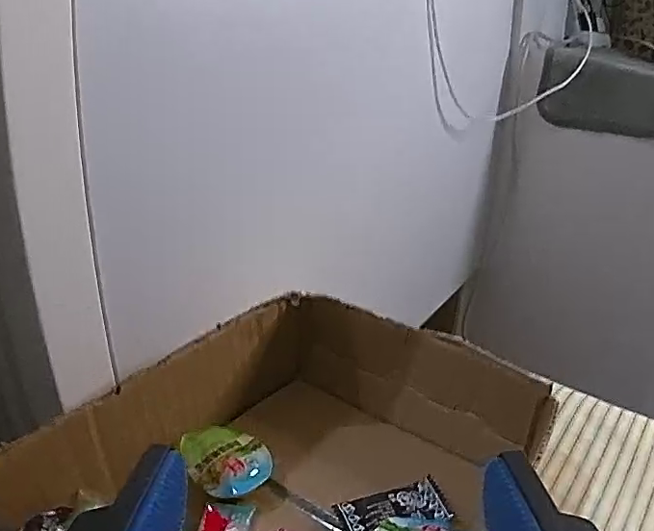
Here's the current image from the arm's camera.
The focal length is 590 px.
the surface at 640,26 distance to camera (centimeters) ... 112.0
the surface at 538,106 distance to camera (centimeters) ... 70.1
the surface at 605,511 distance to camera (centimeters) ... 26.6
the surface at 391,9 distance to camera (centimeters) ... 43.7
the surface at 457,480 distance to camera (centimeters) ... 28.4
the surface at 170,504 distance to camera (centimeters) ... 9.9
